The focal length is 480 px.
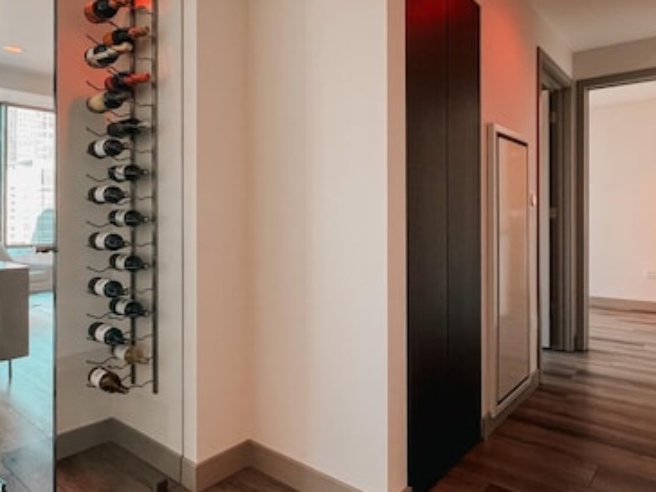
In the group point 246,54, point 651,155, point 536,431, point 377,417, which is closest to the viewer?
point 377,417

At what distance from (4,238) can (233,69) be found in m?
1.23

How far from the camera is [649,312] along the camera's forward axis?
19.7 ft

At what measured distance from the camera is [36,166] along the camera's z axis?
1893mm

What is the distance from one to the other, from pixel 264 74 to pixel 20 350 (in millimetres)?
1553

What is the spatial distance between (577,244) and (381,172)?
305cm

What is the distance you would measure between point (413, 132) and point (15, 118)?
5.35ft

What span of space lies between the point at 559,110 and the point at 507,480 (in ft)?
10.4

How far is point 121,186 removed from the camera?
7.15 ft

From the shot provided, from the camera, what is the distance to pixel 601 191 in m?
6.37

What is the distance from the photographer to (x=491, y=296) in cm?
263

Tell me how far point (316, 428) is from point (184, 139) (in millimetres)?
1345

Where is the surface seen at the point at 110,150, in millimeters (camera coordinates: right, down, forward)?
(-945, -425, 2070)

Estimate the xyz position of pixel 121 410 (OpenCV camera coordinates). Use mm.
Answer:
(-988, 776, 2370)

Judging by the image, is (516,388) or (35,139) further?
(516,388)

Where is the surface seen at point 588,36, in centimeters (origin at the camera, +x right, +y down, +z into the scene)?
(212, -171, 372)

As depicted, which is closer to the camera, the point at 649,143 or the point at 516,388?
the point at 516,388

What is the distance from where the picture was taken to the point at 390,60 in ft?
5.70

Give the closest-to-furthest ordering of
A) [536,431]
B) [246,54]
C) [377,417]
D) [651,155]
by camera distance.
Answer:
[377,417] < [246,54] < [536,431] < [651,155]

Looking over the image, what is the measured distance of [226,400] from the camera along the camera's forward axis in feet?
7.22

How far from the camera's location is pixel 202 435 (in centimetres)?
211

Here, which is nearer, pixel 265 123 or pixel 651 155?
pixel 265 123

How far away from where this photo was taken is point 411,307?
6.37 ft
